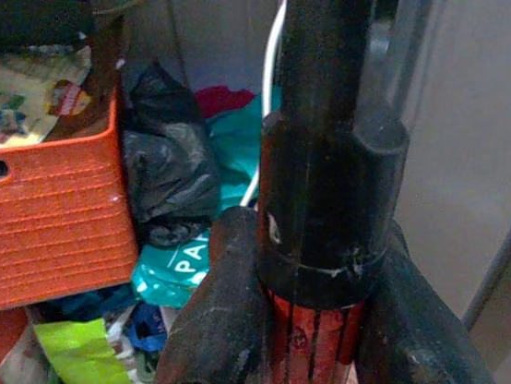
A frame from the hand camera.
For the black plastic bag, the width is 10 cm.
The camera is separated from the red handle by 8 cm.
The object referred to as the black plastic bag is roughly 23 cm long.
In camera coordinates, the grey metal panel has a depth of 39 cm.
